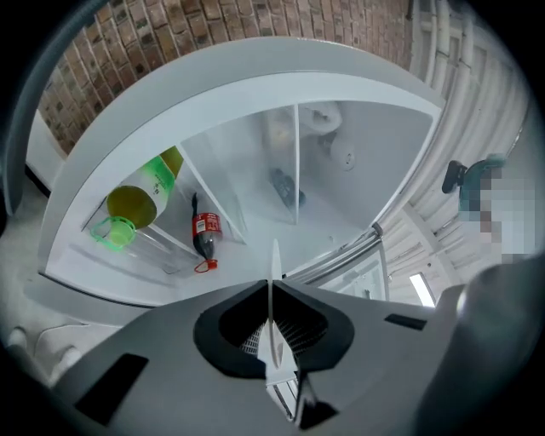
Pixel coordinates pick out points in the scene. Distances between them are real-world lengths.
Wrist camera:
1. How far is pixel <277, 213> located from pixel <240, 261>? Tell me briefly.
The straight-line distance between pixel <277, 213> and pixel <240, 261> is 23.7 centimeters.
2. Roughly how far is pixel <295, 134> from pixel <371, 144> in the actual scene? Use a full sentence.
In the real scene, pixel <295, 134> and pixel <371, 144> are separated by 22.1 centimeters, point to point.
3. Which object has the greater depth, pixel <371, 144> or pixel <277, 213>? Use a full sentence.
Comparing pixel <371, 144> with pixel <277, 213>, the object at greater depth is pixel <277, 213>.
